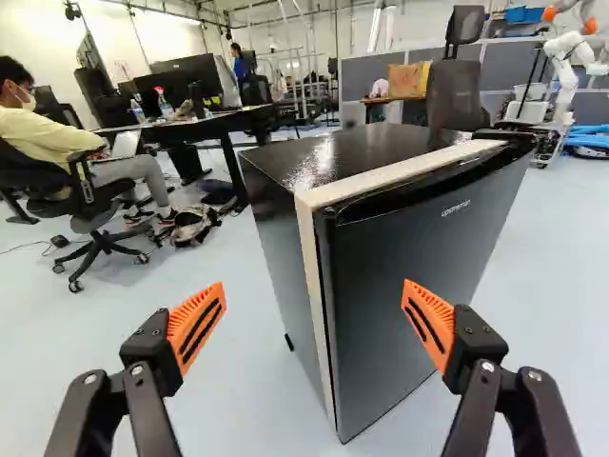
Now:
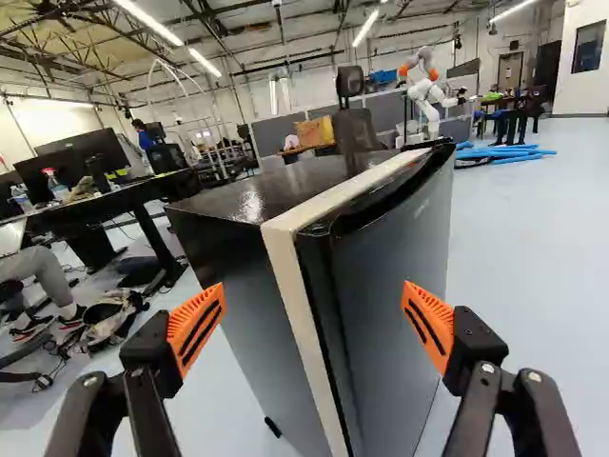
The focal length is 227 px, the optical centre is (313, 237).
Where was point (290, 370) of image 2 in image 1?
[302, 305]
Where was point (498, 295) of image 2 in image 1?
[548, 314]
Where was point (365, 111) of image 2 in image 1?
[475, 65]
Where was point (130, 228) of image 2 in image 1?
[216, 152]
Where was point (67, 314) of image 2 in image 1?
[163, 213]
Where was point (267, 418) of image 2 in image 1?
[286, 335]
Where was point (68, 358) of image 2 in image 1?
[161, 246]
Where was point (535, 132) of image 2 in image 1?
out of view
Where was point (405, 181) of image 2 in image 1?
[442, 179]
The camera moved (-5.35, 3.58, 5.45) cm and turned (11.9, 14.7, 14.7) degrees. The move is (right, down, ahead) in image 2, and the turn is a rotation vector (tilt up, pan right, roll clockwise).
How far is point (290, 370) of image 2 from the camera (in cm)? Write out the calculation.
Match in image 1: (302, 305)
Lens distortion: small
With the camera's turn undone = (302, 305) rotated by (-11.9, -14.7, -14.7) degrees = (265, 373)
Parallax in x = 265 - 290 = -25 px
Pixels from centre = 265 - 313 = -48 px
Depth = (focal length · move right - pixels from centre · move ahead) / parallax = (227 · (-5.35) - (-48) · 5.45) / (-25) = (-1214.45 - (-261.6)) / (-25) = -952.85 / (-25) = 38.1 cm
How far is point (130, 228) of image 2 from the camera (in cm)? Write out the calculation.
Match in image 1: (216, 152)
Lens distortion: small
With the camera's turn undone = (216, 152) rotated by (-11.9, -14.7, -14.7) degrees = (128, 231)
Parallax in y = 231 - 228 = 3 px, too small to triangulate
Depth by eye ≈ 381.9 cm
